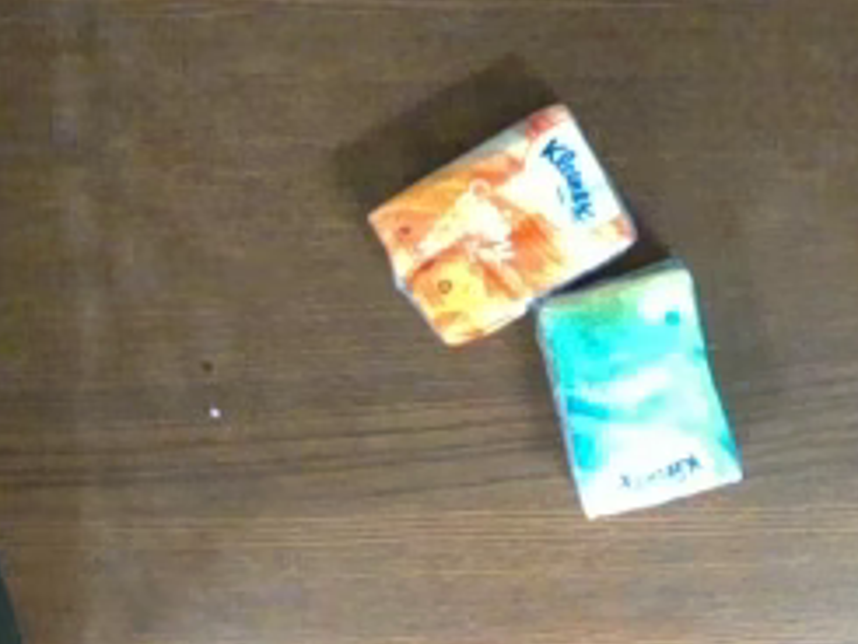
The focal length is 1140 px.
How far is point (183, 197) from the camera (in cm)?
39.3
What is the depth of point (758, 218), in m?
0.40
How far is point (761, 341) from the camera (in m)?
0.40
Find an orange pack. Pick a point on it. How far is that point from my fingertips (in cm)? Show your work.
Where the fingertips would meet: pixel (573, 604), depth ≈ 9.5 cm
Orange pack: pixel (506, 222), depth ≈ 37.3 cm
Ahead = object depth - fingertip depth = 37.3 - 9.5 = 27.8 cm
Right of the fingertips ≈ -2.5 cm
Down from the fingertips ≈ -2.7 cm
Straight-line distance = sqrt(ahead^2 + right^2 + down^2) = sqrt(27.8^2 + (-2.5)^2 + (-2.7)^2) = 28.0 cm
